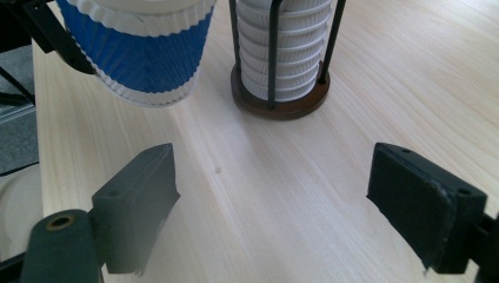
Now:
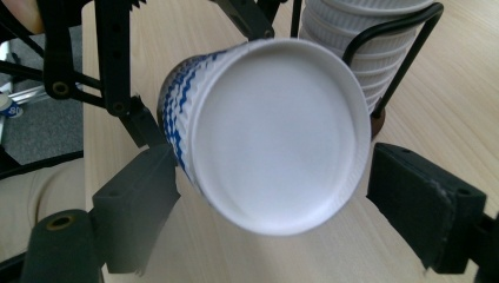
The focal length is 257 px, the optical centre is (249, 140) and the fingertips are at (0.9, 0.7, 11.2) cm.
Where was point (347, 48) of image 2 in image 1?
[271, 8]
